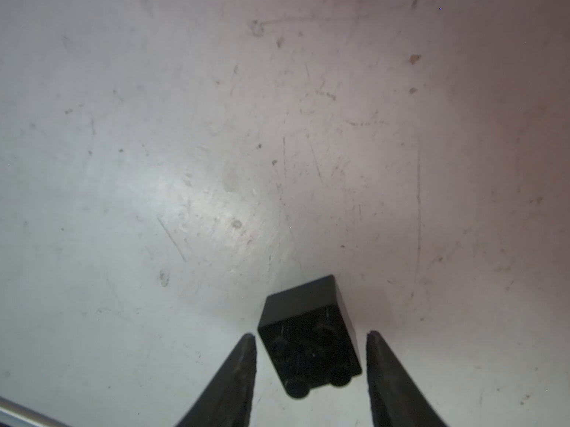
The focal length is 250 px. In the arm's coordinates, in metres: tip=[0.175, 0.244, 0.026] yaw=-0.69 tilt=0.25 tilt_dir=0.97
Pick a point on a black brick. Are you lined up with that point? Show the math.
Black brick: pixel (308, 317)
Spot straight below the gripper: (315, 346)
Offset right in the picture ≈ -0.003 m
Offset up in the picture ≈ 0.013 m
Picture right, in the arm's axes = (cos(yaw), sin(yaw)) = (cos(-0.69), sin(-0.69)) = (0.771, -0.637)
Picture up, in the arm's axes = (-sin(yaw), cos(yaw)) = (0.637, 0.771)
Move = offset right × picture right + offset up × picture up = -0.003 × (0.771, -0.637) + 0.013 × (0.637, 0.771) = (0.006, 0.012) m
Target = tip + move = (0.175, 0.244) + (0.006, 0.012) = (0.181, 0.256) m
Length of the move = √(0.006² + 0.012²) = 0.013 m
Lined up (within 0.02 m)? 0.013 < 0.02, so yes
